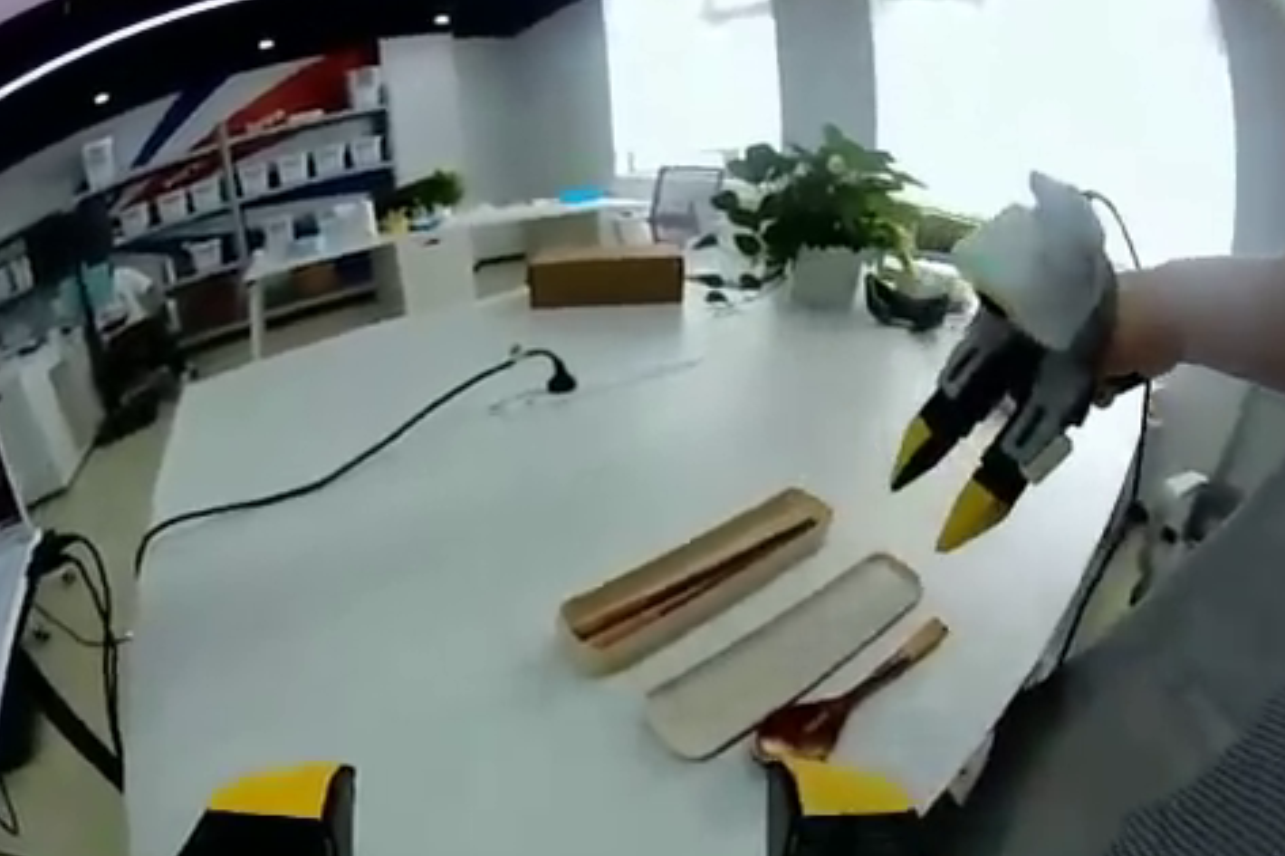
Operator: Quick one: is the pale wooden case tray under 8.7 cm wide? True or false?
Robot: True.
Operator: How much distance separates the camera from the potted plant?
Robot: Roughly 86.8 cm from the viewpoint.
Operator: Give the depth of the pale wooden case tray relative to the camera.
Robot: 39.2 cm, roughly.
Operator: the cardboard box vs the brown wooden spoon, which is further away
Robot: The cardboard box, I'd say.
